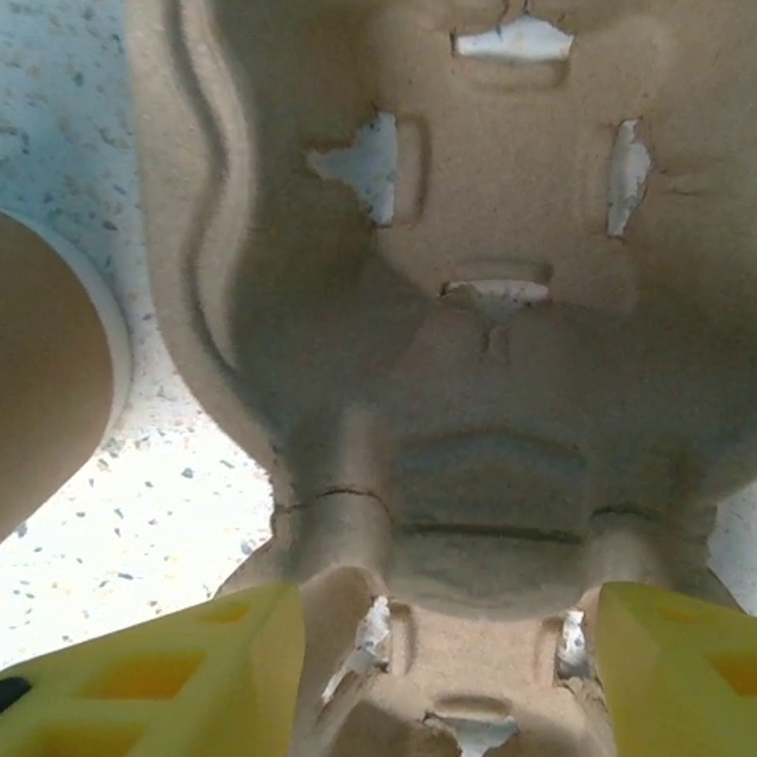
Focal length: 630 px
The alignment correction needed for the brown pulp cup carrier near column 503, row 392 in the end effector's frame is 0.9 centimeters right and 2.6 centimeters up.
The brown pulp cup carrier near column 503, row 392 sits 10.1 centimeters from the camera.
